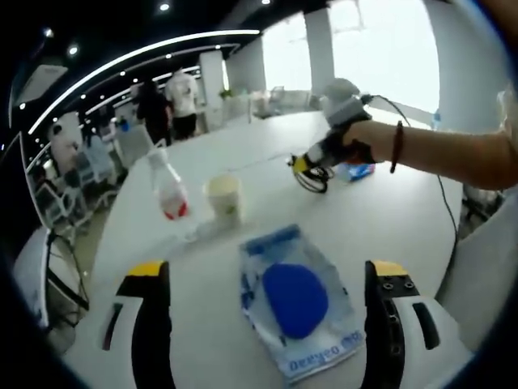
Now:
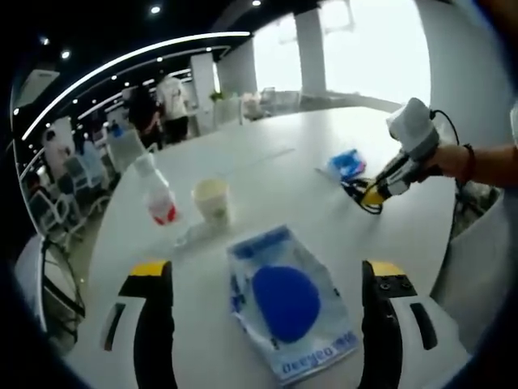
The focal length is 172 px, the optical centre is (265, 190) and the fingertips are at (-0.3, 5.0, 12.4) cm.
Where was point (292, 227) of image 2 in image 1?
[303, 226]
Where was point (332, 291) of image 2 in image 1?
[340, 290]
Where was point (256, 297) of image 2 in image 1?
[266, 294]
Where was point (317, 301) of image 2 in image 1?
[326, 299]
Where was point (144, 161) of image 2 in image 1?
[156, 155]
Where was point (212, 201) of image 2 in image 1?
[223, 197]
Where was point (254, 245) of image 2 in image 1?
[265, 242]
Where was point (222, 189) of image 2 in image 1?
[233, 185]
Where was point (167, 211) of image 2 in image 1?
[178, 207]
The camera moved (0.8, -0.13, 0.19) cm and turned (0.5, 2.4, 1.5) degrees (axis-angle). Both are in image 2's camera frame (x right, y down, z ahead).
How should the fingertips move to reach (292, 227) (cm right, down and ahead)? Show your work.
Match in image 1: (303, 226)
Lens distortion: small
Corrected for the turn = (303, 226) rotated by (-0.5, -2.4, -1.5) degrees = (297, 226)
Parallax in x = 297 - 292 = 5 px, too small to triangulate
Depth by eye ≈ 29.9 cm
Right of the camera ≈ 4.8 cm
Down from the camera ≈ 6.6 cm
From the fingertips = (right, down, depth) - fingertips = (4.8, 6.6, 29.9) - (-0.3, 5.0, 12.4) = (5.1, 1.6, 17.5) cm
Between the fingers? no
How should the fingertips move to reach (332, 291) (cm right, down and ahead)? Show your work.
Match in image 1: (340, 290)
Lens distortion: too large to triangulate
Depth by eye ≈ 17.8 cm
Right of the camera ≈ 8.4 cm
Down from the camera ≈ 12.8 cm
From the fingertips = (right, down, depth) - fingertips = (8.4, 12.8, 17.8) - (-0.3, 5.0, 12.4) = (8.7, 7.8, 5.4) cm
Between the fingers? no
